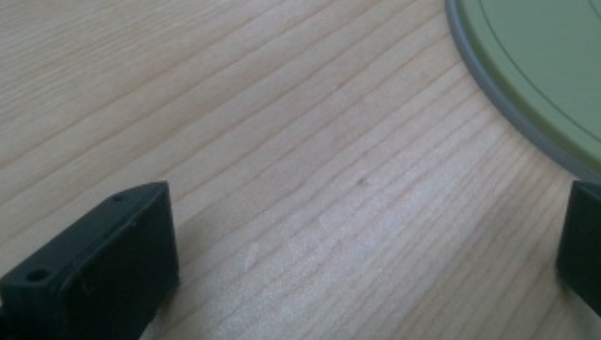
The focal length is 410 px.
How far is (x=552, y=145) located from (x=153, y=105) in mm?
111

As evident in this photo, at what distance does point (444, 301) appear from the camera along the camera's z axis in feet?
0.304

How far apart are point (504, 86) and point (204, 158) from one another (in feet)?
0.282

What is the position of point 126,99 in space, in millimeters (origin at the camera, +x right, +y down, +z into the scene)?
(-50, -20, 123)

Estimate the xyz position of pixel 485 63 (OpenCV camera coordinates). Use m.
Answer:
(0.054, -0.031, 0.118)

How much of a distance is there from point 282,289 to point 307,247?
11 mm

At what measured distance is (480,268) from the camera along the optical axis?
9.6cm

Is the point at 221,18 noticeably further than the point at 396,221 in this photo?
Yes

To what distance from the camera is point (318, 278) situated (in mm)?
96

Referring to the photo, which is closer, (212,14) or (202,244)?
(202,244)

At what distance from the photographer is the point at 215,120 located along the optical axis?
118 mm

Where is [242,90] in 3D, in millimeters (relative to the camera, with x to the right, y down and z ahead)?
(-17, -23, 123)

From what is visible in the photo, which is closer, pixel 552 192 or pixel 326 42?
pixel 552 192

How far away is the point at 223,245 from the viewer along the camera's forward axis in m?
0.101

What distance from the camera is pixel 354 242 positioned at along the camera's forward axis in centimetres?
10.0

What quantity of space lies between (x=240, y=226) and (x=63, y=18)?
9.6 cm

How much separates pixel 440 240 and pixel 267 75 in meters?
0.069

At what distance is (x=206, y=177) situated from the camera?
110 mm

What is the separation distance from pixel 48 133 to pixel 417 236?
10.4cm

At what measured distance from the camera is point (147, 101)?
122 millimetres

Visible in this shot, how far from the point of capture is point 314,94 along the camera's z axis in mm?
121
